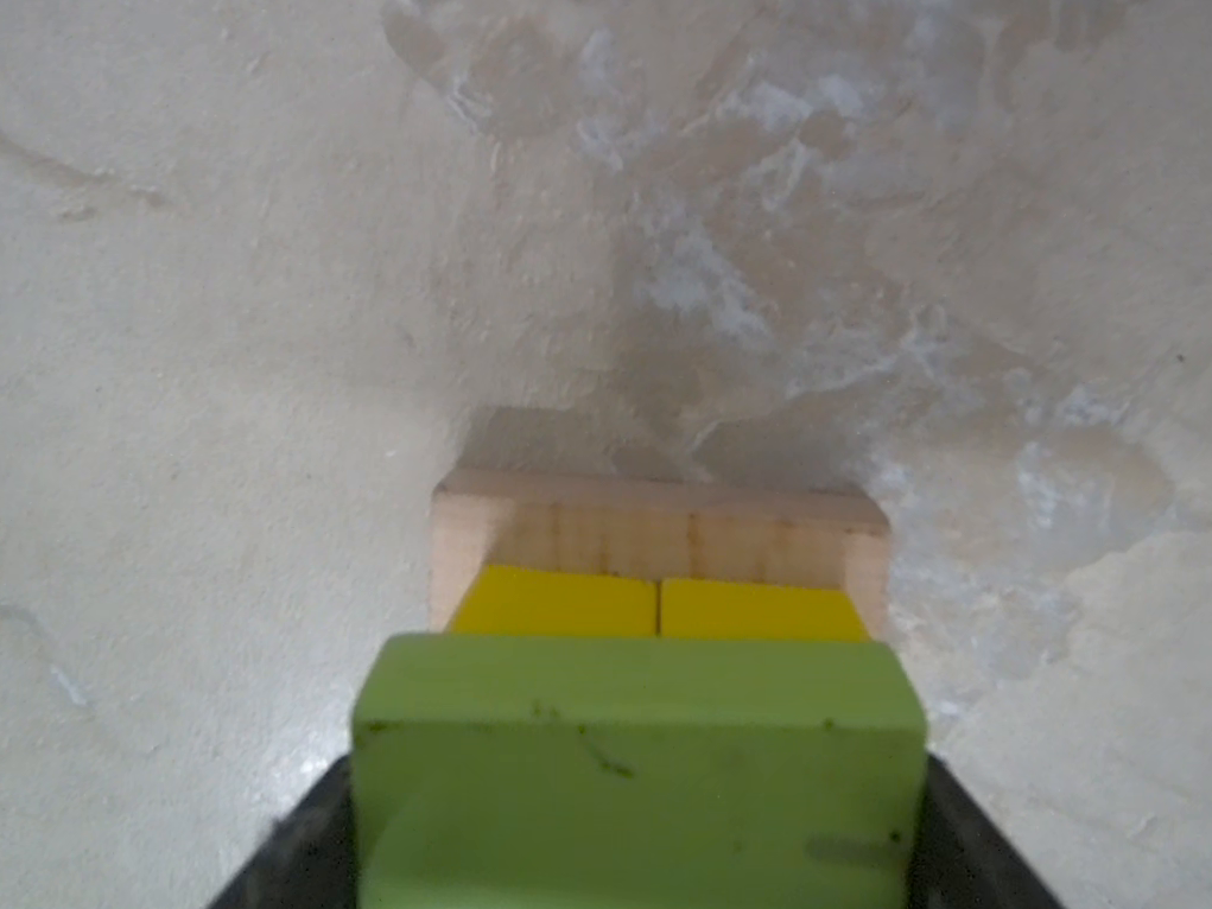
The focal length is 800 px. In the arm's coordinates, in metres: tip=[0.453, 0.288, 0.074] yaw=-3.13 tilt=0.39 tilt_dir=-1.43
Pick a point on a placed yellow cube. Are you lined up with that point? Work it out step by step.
Placed yellow cube: at (702, 610)
Going straight down, the gripper lands at: (628, 814)
Error right in the picture ≈ 0.009 m
Error up in the picture ≈ 0.012 m
Picture right, in the arm's axes = (cos(yaw), sin(yaw)) = (cos(-3.13), sin(-3.13)) = (-1.000, -0.012)
Picture up, in the arm's axes = (-sin(yaw), cos(yaw)) = (0.012, -1.000)
Move = error right × picture right + error up × picture up = 0.009 × (-1.000, -0.012) + 0.012 × (0.012, -1.000) = (-0.009, -0.012) m
Target = tip + move = (0.453, 0.288) + (-0.009, -0.012) = (0.444, 0.276) m
Distance to move = √((-0.009)² + (-0.012)²) = 0.015 m
Lined up (within 0.02 m)? 0.015 < 0.02, so yes
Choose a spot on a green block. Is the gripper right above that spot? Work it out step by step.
Green block: at (615, 798)
Going straight down, the gripper lands at: (628, 814)
Error right in the picture ≈ -0.001 m
Error up in the picture ≈ 0.007 m
Picture right, in the arm's axes = (cos(yaw), sin(yaw)) = (cos(-3.13), sin(-3.13)) = (-1.000, -0.012)
Picture up, in the arm's axes = (-sin(yaw), cos(yaw)) = (0.012, -1.000)
Move = error right × picture right + error up × picture up = -0.001 × (-1.000, -0.012) + 0.007 × (0.012, -1.000) = (0.001, -0.007) m
Target = tip + move = (0.453, 0.288) + (0.001, -0.007) = (0.454, 0.281) m
Distance to move = √(0.001² + (-0.007)²) = 0.007 m
Lined up (within 0.02 m)? 0.007 < 0.02, so yes
